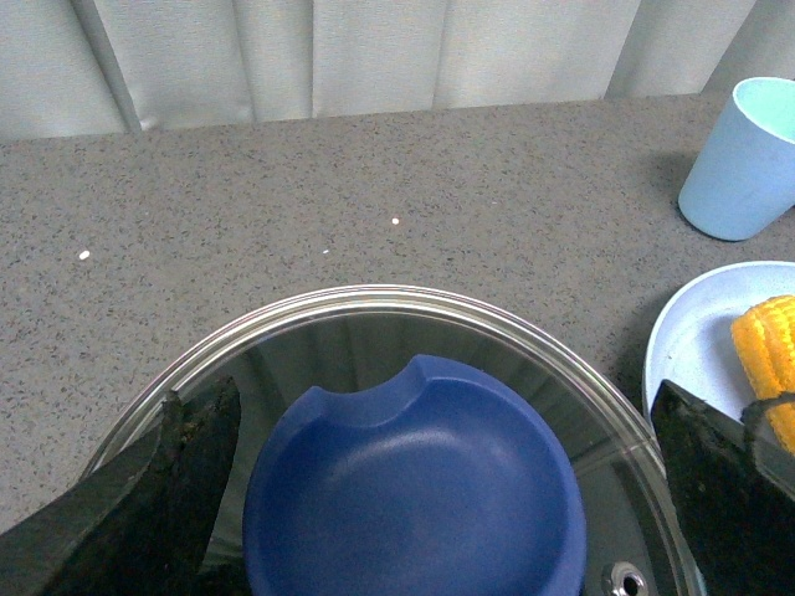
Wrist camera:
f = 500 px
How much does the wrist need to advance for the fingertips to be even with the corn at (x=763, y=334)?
4.9 inches

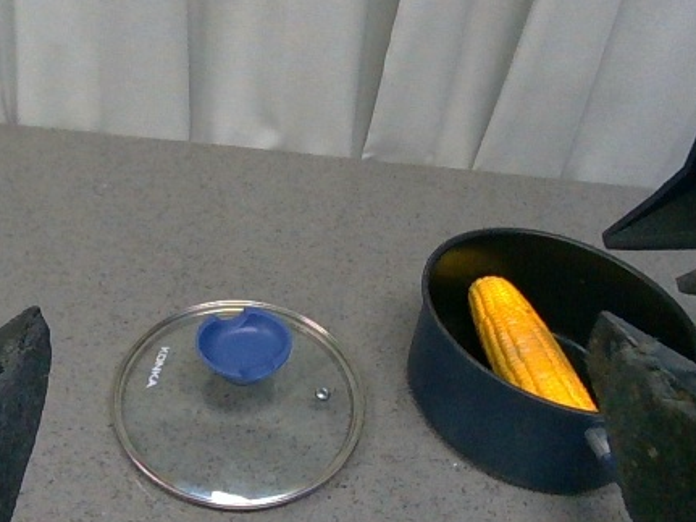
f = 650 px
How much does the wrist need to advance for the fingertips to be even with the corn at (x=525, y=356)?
9.0 inches

